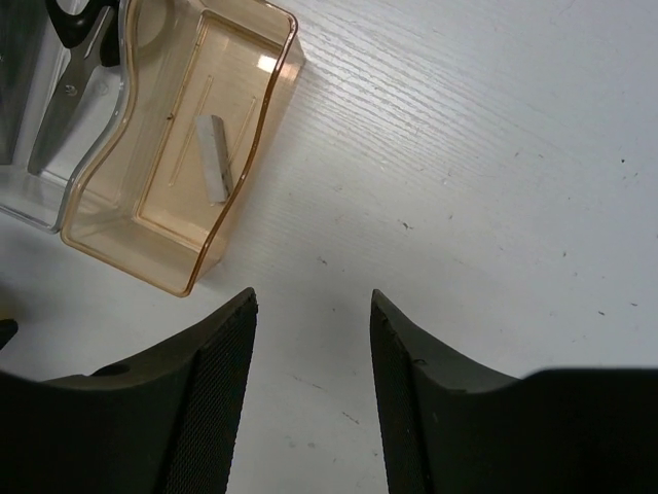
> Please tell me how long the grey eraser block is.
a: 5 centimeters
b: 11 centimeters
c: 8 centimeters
a
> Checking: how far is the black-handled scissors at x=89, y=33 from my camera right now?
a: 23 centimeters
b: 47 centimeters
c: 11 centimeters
a
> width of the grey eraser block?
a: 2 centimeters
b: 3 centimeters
a
